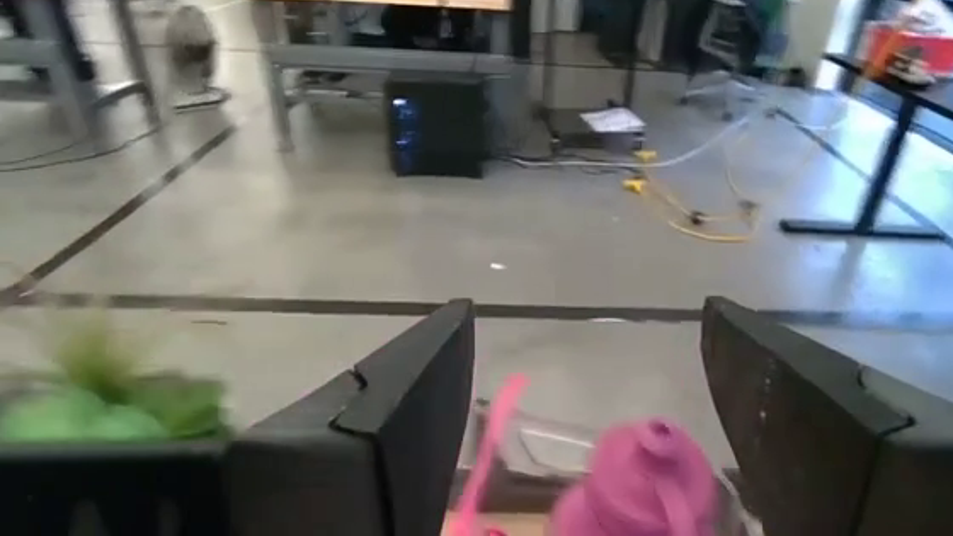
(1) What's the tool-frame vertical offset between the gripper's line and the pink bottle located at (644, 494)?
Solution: 4.6 inches down
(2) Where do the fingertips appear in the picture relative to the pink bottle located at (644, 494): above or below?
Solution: Above
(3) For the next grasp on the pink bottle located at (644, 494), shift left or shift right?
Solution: Right
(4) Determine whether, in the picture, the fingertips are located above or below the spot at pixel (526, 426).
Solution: Above
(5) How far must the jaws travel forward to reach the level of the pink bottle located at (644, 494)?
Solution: Approx. 2.7 inches
